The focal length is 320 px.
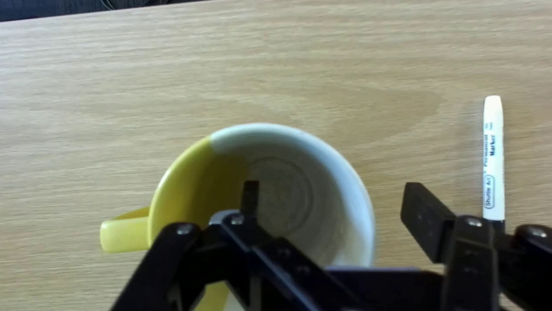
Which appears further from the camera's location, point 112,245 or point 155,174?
point 155,174

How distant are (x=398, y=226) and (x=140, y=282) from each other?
0.200 metres

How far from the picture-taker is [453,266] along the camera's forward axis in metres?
0.088

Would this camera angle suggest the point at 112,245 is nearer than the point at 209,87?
Yes

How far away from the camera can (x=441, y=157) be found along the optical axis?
0.234m

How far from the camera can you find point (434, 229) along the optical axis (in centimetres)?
13.4

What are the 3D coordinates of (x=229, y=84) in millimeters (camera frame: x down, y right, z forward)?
(-53, -35, 239)

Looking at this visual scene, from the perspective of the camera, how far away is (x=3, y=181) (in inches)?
9.97

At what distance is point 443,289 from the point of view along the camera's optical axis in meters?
0.077

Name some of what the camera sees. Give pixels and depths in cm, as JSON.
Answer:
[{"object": "marker", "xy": [493, 160], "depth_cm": 22.2}]

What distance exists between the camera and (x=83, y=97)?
24.6cm

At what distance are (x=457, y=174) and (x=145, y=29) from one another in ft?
0.834

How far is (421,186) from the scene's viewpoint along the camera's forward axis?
0.151 meters

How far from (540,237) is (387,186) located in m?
0.129

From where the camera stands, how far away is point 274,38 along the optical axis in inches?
9.26

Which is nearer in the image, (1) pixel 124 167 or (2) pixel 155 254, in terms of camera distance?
(2) pixel 155 254

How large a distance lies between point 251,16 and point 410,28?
0.115 meters

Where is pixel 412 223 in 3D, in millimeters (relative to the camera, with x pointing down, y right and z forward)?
(33, 66, 156)
